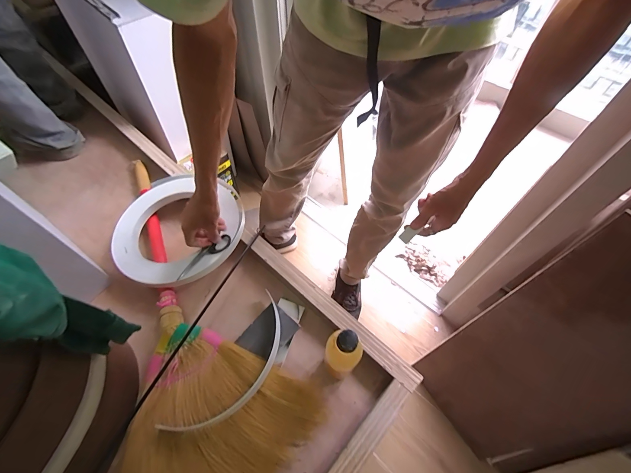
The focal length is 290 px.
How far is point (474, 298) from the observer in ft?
2.75

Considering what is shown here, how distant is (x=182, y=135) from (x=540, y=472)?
1.36m

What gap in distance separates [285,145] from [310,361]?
46.4 centimetres

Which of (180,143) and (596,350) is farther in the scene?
(180,143)

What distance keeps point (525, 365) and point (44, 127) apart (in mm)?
1356

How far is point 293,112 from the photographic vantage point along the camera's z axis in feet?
1.96

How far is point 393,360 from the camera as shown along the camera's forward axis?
1.748 ft

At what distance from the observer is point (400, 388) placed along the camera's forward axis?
0.51m

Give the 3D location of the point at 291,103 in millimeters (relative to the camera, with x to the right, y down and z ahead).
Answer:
(-49, -266, 584)

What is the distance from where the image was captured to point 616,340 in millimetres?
489

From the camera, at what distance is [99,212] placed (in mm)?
764

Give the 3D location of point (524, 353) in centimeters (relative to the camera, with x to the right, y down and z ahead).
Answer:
(48.3, 27.0, 67.9)

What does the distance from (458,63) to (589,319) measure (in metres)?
0.49

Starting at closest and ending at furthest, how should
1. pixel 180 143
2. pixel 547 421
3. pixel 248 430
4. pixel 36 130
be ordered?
pixel 248 430 < pixel 547 421 < pixel 36 130 < pixel 180 143

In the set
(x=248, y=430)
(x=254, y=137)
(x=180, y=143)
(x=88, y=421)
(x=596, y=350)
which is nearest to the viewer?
(x=88, y=421)

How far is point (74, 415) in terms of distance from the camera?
38.9cm

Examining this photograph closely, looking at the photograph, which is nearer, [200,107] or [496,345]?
[200,107]

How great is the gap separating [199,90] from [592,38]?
0.46 metres

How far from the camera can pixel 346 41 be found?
0.43m

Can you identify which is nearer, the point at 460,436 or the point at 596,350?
the point at 596,350

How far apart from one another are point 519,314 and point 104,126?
54.81 inches

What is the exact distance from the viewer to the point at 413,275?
3.755 ft

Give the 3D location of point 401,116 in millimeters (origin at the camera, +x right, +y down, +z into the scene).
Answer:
(161, -223, 546)
